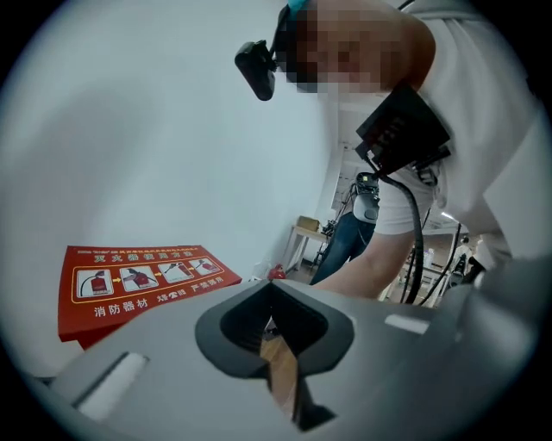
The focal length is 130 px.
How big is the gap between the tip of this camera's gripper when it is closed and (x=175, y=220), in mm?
339

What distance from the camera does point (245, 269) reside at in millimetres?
690

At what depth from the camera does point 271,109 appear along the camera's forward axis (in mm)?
489

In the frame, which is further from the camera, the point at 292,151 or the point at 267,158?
the point at 292,151

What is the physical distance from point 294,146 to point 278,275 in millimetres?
866

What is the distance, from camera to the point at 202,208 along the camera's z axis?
1.203 ft

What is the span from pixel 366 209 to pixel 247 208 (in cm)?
62.5

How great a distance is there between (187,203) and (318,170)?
5.424ft

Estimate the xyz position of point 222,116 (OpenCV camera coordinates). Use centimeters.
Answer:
(-16.5, -31.5, 31.7)

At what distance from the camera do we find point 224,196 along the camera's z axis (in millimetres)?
433

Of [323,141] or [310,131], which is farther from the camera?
[323,141]

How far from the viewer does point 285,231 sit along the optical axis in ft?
3.717

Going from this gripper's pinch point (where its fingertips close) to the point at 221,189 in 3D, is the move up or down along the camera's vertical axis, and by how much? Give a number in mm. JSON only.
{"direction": "up", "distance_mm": 158}

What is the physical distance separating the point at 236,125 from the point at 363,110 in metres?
2.128

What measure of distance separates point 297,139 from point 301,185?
435 mm

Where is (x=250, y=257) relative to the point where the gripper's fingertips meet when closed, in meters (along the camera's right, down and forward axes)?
(-0.154, 0.156, 0.600)

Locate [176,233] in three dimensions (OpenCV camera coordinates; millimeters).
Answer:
(-277, 38, 307)

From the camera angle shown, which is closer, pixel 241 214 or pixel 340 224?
pixel 241 214

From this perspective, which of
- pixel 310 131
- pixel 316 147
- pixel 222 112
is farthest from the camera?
pixel 316 147

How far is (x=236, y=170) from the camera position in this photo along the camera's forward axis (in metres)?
0.445

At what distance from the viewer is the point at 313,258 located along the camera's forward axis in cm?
260.0

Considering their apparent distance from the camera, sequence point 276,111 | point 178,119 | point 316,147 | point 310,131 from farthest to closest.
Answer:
point 316,147
point 310,131
point 276,111
point 178,119

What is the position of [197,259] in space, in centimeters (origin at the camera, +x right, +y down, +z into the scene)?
(-19.5, 9.8, 28.7)

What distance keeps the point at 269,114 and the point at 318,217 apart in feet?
6.993

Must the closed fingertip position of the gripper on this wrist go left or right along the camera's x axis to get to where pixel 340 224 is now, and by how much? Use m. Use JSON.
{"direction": "right", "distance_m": 0.412}

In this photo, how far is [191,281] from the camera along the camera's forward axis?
0.680 feet

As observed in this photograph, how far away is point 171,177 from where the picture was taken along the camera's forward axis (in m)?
0.259
